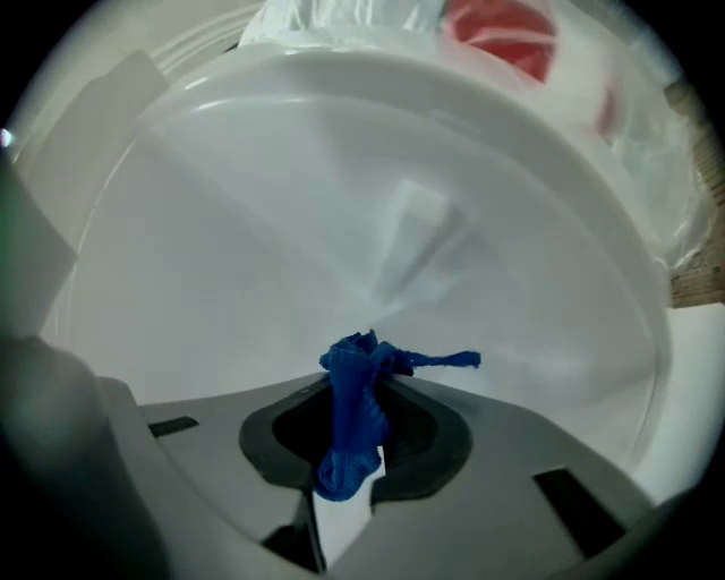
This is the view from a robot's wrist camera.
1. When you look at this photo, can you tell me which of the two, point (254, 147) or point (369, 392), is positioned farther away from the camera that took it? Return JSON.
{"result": "point (254, 147)"}
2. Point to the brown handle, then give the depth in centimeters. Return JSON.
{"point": null, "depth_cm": null}
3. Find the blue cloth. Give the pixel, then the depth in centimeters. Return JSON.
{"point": [361, 386], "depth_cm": 8.8}
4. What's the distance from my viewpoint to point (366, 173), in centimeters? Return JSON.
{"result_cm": 16.1}
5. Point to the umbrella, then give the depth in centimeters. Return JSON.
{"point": null, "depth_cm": null}
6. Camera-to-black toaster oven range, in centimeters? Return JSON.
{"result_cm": null}
